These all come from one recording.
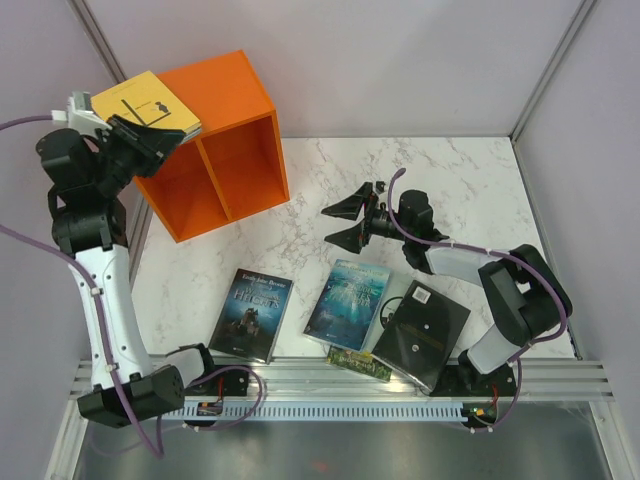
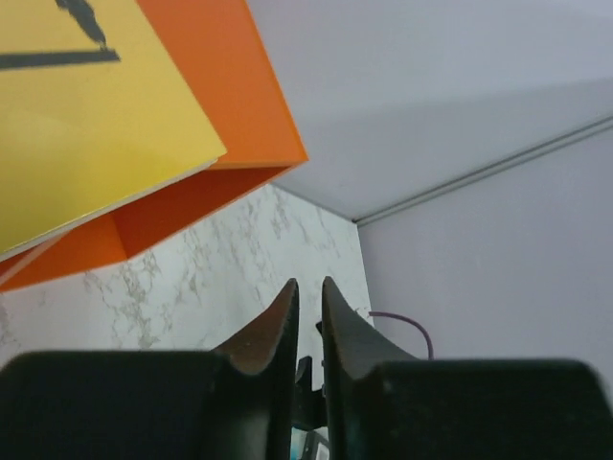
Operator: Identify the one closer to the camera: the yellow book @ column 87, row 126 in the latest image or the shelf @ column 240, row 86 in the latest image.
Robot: the yellow book
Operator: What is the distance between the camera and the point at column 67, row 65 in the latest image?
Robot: approx. 0.148 m
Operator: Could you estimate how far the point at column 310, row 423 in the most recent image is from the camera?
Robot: approx. 0.495 m
